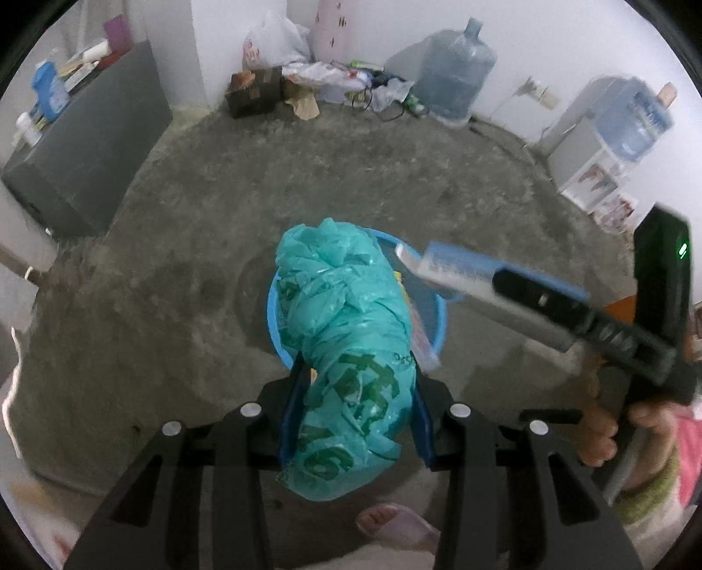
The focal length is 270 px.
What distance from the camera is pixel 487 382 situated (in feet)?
1.887

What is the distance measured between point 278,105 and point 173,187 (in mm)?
480

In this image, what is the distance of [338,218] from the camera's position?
65.3 cm

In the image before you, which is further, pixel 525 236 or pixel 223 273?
pixel 525 236

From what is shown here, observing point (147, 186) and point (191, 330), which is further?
point (147, 186)

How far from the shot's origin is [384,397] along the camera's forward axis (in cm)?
8.0

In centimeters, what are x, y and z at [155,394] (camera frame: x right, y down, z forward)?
(-44.0, 22.5, 45.9)

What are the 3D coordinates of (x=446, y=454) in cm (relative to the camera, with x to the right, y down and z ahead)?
(2.6, 4.3, 6.0)

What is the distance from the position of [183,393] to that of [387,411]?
1.882ft

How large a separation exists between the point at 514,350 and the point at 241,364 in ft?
2.207

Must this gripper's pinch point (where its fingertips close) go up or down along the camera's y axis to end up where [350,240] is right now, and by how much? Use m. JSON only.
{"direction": "up", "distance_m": 0.058}

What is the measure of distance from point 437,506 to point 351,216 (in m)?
0.750

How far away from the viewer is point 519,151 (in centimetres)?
92.3

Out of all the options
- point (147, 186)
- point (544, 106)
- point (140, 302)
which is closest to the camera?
point (140, 302)

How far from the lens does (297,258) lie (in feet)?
0.369

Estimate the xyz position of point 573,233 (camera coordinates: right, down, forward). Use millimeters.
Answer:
(929, -254, 822)

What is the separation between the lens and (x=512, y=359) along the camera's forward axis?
604 mm

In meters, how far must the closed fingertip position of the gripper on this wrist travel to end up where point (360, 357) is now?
0.048

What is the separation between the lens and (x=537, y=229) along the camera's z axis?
77.3cm

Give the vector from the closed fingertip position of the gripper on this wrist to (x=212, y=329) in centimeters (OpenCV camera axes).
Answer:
(-30.3, 4.2, 39.9)

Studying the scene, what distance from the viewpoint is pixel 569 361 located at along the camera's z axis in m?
0.633

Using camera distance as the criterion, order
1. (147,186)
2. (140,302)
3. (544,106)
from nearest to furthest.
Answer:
(140,302) → (147,186) → (544,106)

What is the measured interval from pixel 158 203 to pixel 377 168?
0.655 m

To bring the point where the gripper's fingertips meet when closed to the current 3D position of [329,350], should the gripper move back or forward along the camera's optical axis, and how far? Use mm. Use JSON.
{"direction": "back", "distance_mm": 39}

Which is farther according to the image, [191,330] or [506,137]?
[506,137]

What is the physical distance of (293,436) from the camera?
0.076 metres

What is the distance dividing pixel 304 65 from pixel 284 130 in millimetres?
329
